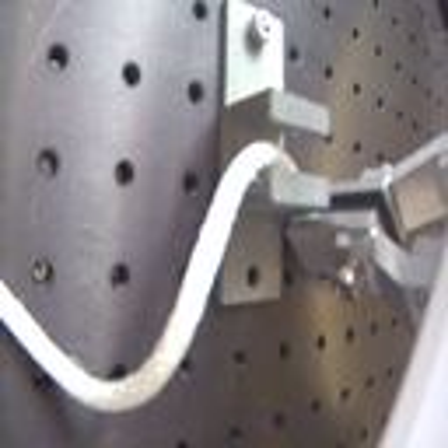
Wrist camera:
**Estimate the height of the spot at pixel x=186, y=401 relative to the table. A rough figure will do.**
~0.00 m.

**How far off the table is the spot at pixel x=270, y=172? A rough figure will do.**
~0.03 m.

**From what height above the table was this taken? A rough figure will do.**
~0.11 m.

